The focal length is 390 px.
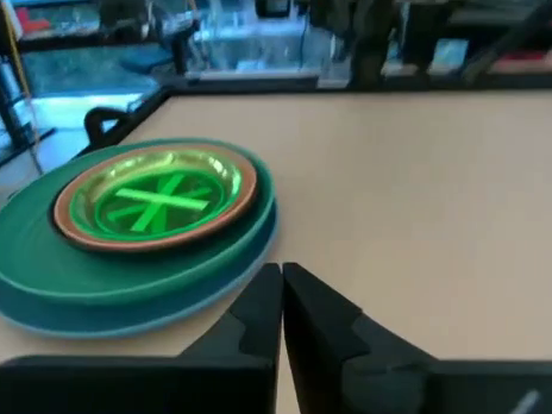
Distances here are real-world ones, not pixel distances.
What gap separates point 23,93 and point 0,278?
124.59 inches

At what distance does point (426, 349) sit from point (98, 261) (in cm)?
24.8

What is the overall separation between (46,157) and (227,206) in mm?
2522

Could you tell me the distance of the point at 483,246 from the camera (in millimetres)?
331

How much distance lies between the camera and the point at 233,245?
27.7 centimetres

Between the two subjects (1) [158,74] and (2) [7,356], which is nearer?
(2) [7,356]

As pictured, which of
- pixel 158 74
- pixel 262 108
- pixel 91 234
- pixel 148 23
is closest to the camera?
pixel 91 234

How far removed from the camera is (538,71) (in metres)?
0.656

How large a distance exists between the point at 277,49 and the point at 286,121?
9.011ft

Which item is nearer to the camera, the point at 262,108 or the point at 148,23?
the point at 262,108

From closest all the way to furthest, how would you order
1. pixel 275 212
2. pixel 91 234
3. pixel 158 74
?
pixel 91 234 < pixel 275 212 < pixel 158 74

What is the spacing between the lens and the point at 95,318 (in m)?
0.247

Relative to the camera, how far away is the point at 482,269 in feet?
1.019

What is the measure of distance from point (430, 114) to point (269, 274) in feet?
1.770

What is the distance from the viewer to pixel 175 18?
2.012 m

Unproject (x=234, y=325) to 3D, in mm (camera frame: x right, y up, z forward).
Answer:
(-7, -21, 67)

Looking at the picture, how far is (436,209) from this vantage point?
0.377 m

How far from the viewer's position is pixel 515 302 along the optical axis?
28.2 cm

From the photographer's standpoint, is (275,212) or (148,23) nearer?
(275,212)

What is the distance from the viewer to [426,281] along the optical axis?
301 millimetres

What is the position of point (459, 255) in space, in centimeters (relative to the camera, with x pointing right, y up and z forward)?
(14.8, -3.9, 32.4)

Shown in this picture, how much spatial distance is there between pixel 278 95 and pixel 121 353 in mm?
520

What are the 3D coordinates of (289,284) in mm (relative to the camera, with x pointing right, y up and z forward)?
(3, -18, 89)
